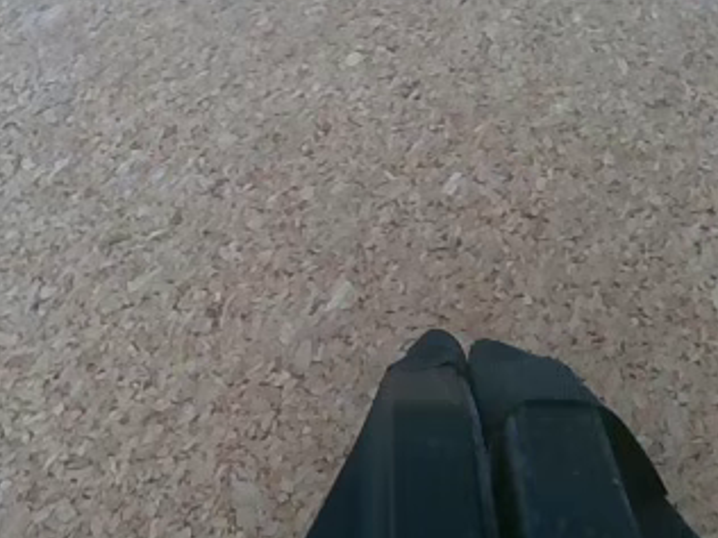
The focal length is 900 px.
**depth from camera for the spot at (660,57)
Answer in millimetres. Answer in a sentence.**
The spot at (660,57) has a depth from the camera of 144 millimetres.

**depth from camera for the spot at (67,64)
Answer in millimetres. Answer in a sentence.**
The spot at (67,64) has a depth from the camera of 163 millimetres.

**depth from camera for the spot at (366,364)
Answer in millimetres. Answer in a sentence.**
The spot at (366,364) has a depth from the camera of 111 millimetres.

